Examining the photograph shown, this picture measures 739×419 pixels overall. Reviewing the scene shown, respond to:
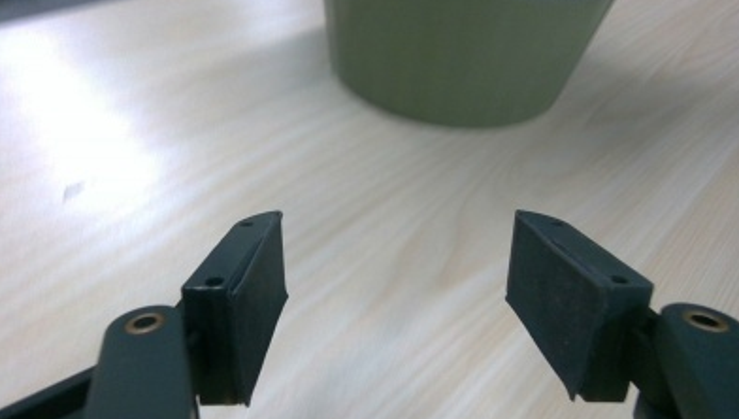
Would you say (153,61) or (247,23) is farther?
(247,23)

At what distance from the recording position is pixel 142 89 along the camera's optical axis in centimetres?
25.8

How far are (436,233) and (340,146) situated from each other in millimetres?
77

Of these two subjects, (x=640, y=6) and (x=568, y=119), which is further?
(x=640, y=6)

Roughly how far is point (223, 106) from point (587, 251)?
0.746ft

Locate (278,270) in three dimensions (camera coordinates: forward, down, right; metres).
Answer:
(0.094, 0.014, -0.021)

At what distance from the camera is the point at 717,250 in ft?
0.662

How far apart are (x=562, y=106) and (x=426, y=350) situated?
0.204 metres

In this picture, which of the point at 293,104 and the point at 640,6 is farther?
the point at 640,6

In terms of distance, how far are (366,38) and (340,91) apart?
0.049 metres

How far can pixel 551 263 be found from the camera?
3.28 inches

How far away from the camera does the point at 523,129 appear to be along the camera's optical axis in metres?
0.256

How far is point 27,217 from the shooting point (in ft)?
0.612

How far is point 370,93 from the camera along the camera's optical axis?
24.8 centimetres

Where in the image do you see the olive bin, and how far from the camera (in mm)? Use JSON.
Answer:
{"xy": [462, 51], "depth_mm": 207}

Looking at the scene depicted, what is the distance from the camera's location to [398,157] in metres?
0.231

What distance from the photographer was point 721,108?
0.957 ft

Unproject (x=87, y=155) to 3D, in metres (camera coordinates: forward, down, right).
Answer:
(0.216, -0.029, -0.150)
